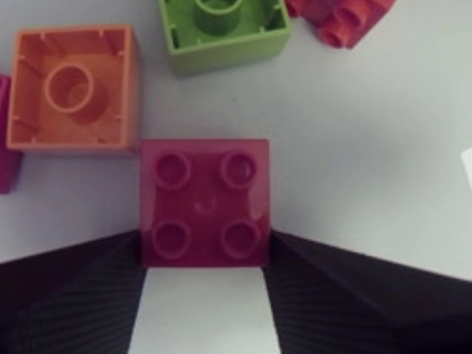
Q1. Before I do anything, I need to know how wide the dark red brick near (205, 194) is. Measure in cm. No need to be exact. Use a full sentence.
A1. The width of the dark red brick near (205, 194) is 3 cm.

Q2. Range to the dark red brick near (205, 194), in cm? No need to be exact. Use a full sentence.
A2. The dark red brick near (205, 194) lies at roughly 10 cm from the camera.

Q3. How much distance separates the camera from the orange brick near (74, 91), in cm? No need to be exact. Use a full sentence.
A3. The orange brick near (74, 91) appears at a camera distance of 11 cm.

